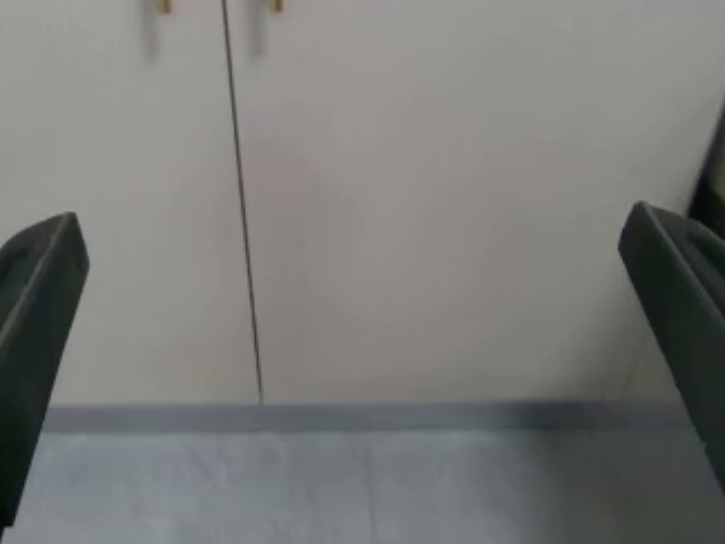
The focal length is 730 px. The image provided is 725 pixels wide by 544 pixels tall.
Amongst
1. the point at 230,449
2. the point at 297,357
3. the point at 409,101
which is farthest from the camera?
the point at 230,449

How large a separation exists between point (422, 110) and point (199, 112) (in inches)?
7.06

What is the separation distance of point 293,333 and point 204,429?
0.749 feet

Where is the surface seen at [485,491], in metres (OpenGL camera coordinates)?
(0.136, -0.245, -0.827)

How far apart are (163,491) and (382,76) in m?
0.53

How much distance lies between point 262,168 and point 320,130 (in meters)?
0.06

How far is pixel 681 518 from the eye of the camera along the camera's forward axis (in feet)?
2.66

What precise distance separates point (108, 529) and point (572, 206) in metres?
0.59

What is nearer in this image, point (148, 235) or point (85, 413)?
point (148, 235)

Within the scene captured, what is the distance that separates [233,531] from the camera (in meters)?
0.78

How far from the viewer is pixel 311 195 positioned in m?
0.63

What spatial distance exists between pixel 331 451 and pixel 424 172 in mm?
389

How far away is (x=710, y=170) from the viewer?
66.8cm

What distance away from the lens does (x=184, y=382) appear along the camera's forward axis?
759mm

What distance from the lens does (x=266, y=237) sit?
0.66m

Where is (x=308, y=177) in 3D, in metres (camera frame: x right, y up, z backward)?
(-0.046, 0.081, -0.621)

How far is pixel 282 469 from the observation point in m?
0.84

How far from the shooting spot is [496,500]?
2.683 ft

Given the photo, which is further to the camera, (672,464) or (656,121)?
(672,464)

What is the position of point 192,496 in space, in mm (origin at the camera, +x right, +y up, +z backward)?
(-191, -253, -808)

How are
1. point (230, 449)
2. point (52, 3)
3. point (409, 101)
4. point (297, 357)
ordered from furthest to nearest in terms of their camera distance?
point (230, 449) → point (297, 357) → point (409, 101) → point (52, 3)

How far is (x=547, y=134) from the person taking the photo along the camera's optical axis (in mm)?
613

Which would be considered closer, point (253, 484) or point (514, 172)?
point (514, 172)
